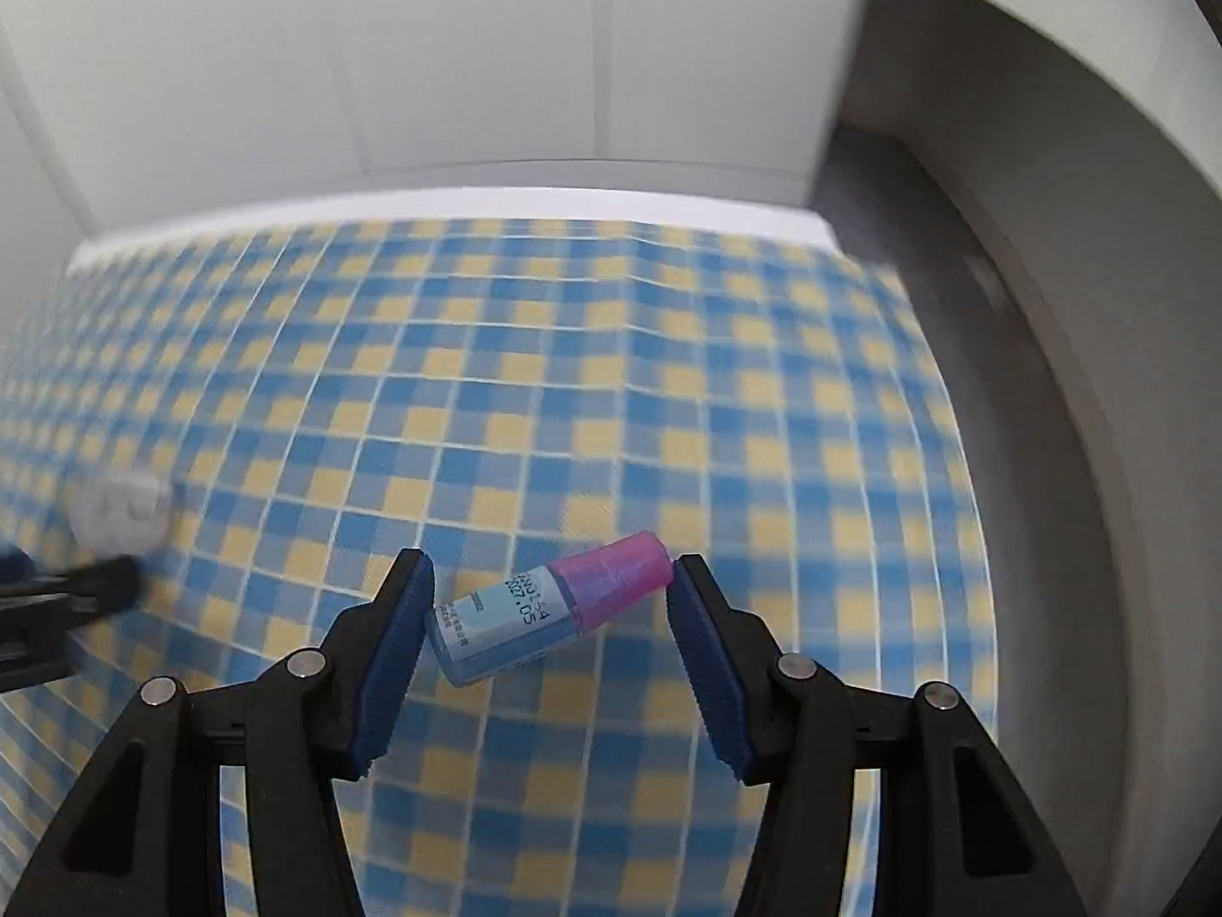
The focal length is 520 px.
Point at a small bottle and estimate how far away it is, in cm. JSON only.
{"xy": [548, 614], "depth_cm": 10.2}
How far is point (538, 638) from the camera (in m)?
0.102
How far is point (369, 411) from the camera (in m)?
0.239
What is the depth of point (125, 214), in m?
0.952
